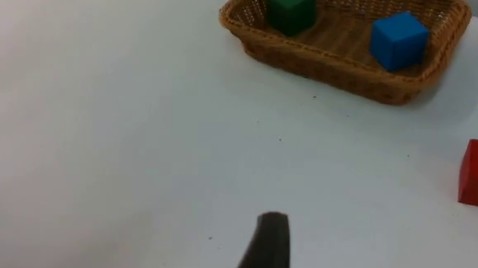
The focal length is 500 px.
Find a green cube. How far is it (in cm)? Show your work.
Pixel: (291, 5)
Opposite edges: (267, 9), (315, 9)
Size in pixels = 315 - 267 = 48 px
Actual size ~ 6.8 cm
Depth = focal length * actual size / size in pixels = 500 * 6.8 / 48 = 70.8 cm
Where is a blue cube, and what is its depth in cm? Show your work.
Pixel: (399, 38)
Opposite edges: (370, 50), (428, 33)
Size in pixels = sqrt((428 - 370)**2 + (50 - 33)**2) = 60 px
Actual size ~ 7.7 cm
Depth = focal length * actual size / size in pixels = 500 * 7.7 / 60 = 64.2 cm
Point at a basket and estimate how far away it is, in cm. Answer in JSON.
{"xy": [328, 54], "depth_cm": 59.6}
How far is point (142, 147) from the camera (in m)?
0.596
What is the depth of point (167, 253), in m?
0.496
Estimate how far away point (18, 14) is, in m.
0.808
